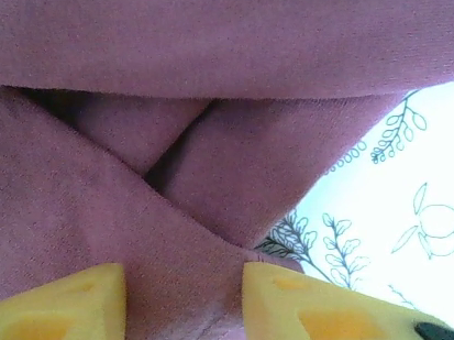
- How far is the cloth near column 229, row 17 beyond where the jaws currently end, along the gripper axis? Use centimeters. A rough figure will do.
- 1 centimeter
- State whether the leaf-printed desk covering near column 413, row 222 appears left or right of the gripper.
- right
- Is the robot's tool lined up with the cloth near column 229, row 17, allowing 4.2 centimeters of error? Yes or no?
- no
